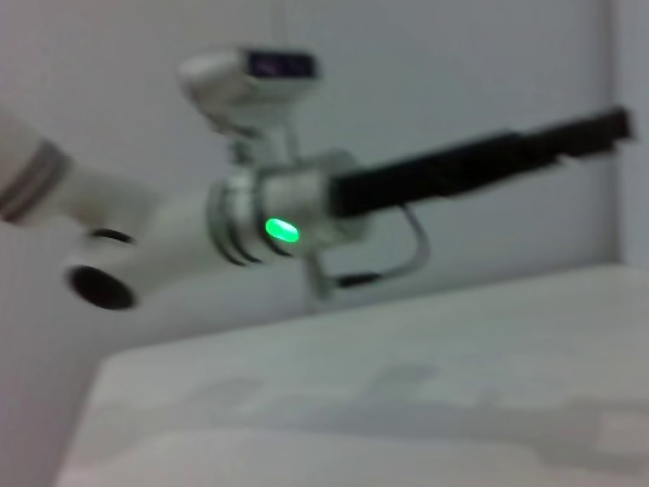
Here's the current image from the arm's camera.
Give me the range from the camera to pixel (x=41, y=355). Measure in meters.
0.782 meters

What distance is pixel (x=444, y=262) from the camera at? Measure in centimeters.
84.3 centimeters

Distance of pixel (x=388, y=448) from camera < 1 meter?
yes

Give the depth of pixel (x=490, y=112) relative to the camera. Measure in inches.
32.1 inches

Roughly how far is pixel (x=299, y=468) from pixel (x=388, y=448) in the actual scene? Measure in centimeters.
5.9 centimeters

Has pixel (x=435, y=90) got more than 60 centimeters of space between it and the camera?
yes

